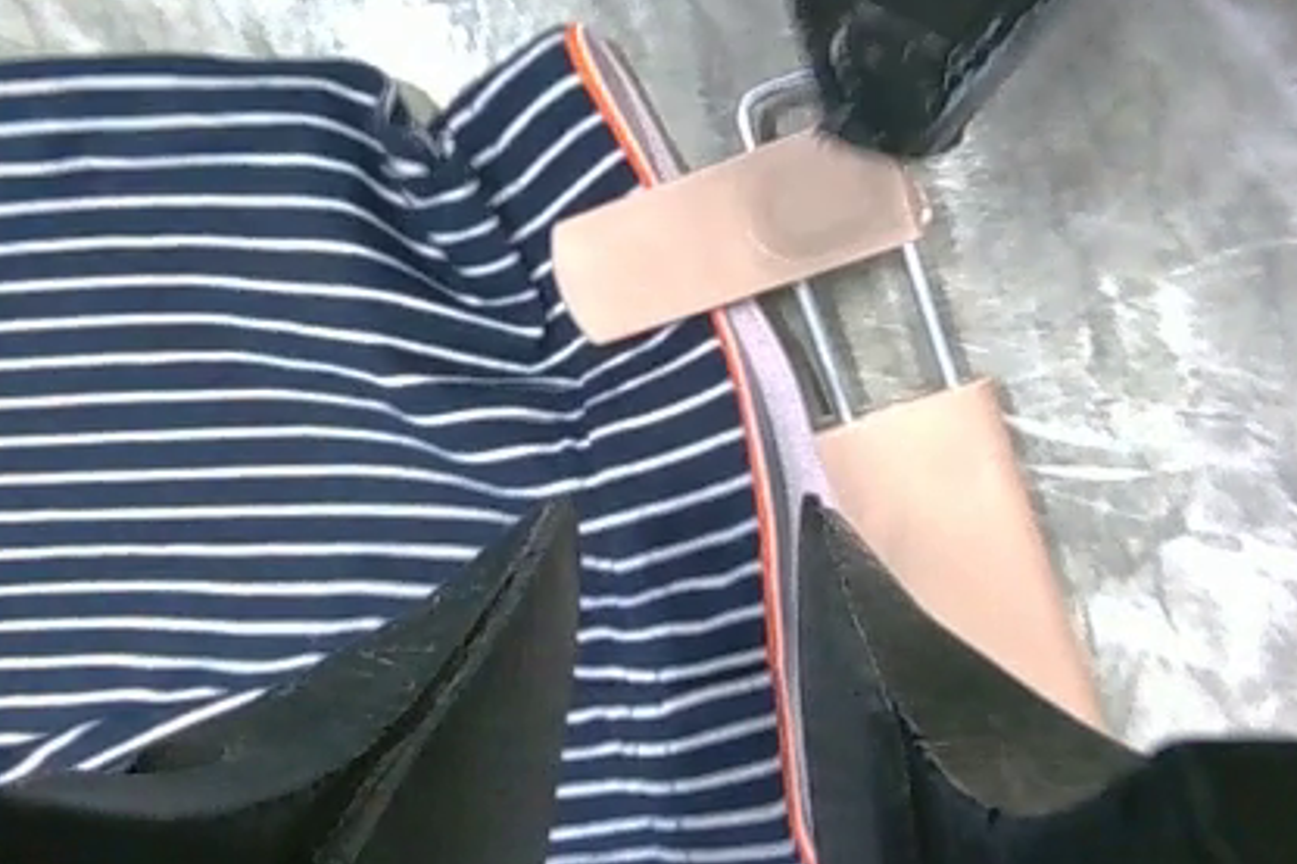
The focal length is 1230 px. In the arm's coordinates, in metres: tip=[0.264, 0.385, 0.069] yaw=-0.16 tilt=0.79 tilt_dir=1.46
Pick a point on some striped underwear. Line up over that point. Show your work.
Striped underwear: at (129, 375)
Going straight down, the gripper lands at: (706, 481)
Error right in the image ≈ -0.097 m
Error up in the image ≈ 0.015 m
Image right, in the arm's axes = (cos(yaw), sin(yaw)) = (cos(-0.16), sin(-0.16)) = (0.987, -0.159)
Image up, in the arm's axes = (-sin(yaw), cos(yaw)) = (0.159, 0.987)
Move = error right × image right + error up × image up = -0.097 × (0.987, -0.159) + 0.015 × (0.159, 0.987) = (-0.093, 0.030) m
Target = tip + move = (0.264, 0.385) + (-0.093, 0.030) = (0.171, 0.415) m
Length of the move = √((-0.093)² + 0.030²) = 0.098 m
Already lined up (within 0.02 m)? 0.098 ≥ 0.02, so no
